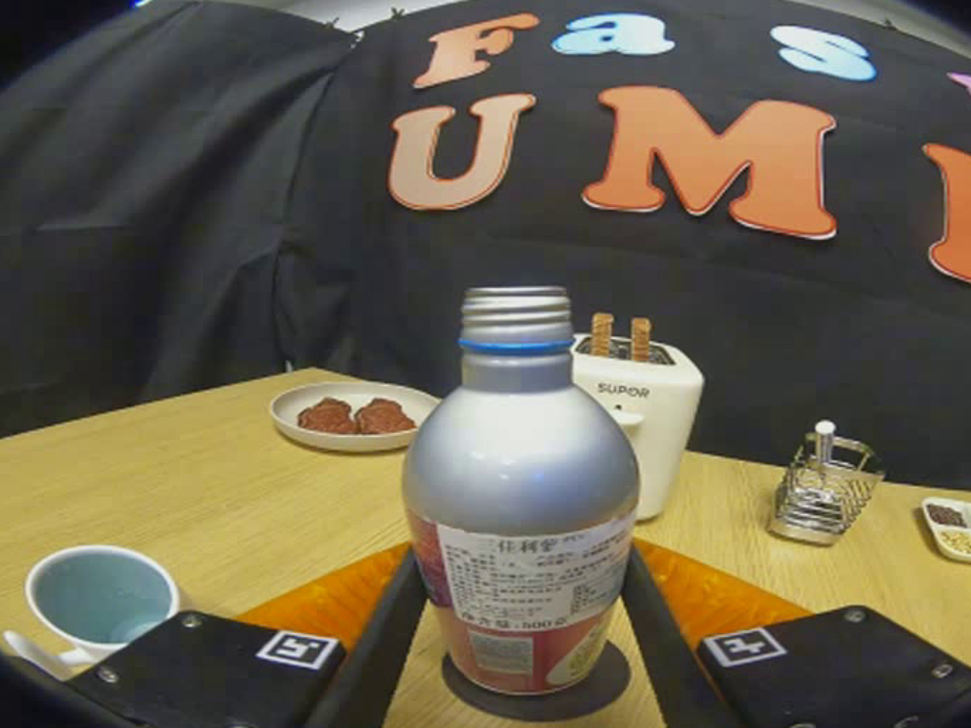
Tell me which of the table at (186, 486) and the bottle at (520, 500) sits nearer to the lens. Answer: That's the bottle.
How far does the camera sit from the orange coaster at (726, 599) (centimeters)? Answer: About 10.2 centimeters from the camera.
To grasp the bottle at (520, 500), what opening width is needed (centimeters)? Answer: Something like 6.1 centimeters.
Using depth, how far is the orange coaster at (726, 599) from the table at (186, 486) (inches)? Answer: ~16.5 inches
